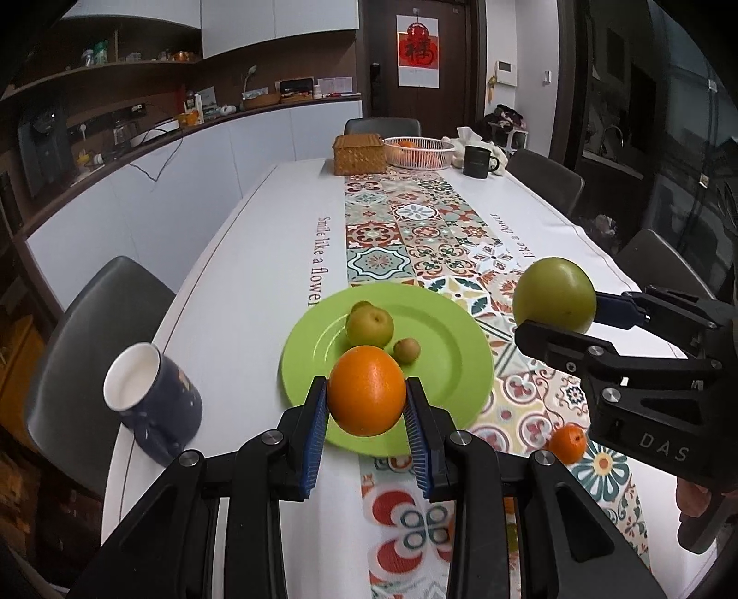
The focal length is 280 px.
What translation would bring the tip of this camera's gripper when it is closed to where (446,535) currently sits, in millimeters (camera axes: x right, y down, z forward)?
(66, 145, 40)

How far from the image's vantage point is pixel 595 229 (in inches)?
63.32

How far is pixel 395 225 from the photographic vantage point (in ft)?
1.729

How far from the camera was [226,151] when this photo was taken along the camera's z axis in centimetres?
142.4

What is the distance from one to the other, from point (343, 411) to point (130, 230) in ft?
3.575

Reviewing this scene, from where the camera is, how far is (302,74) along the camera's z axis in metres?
1.425

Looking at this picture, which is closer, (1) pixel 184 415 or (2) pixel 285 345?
(1) pixel 184 415

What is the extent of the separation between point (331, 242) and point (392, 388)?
0.424 m

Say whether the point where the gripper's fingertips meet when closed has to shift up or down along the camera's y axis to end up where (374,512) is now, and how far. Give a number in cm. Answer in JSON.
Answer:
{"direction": "down", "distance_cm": 12.8}

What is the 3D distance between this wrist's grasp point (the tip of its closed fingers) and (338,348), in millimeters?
182

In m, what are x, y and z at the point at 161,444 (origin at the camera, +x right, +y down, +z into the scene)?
(-0.178, 0.114, 0.179)

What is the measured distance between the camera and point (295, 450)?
0.070 meters

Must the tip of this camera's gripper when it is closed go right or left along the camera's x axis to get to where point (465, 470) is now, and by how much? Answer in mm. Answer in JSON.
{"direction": "right", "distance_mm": 25}

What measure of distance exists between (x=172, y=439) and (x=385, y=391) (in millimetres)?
241

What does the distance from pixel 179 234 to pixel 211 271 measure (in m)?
0.861

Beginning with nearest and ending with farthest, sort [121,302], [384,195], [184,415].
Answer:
[184,415] → [121,302] → [384,195]

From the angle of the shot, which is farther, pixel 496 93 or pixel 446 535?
pixel 496 93

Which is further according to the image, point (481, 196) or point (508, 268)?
point (481, 196)

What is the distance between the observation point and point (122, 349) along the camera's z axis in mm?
307

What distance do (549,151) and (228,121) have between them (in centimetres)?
212.7

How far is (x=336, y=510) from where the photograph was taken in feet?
0.630

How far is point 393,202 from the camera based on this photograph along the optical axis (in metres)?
0.609

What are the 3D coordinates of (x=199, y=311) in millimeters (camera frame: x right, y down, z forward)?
(-250, -3, 373)

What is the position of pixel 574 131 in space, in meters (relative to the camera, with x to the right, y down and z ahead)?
(1.369, -1.198, 1.183)

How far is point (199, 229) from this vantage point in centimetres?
121.2

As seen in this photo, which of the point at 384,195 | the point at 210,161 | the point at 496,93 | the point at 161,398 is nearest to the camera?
the point at 161,398

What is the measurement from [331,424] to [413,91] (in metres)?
2.403
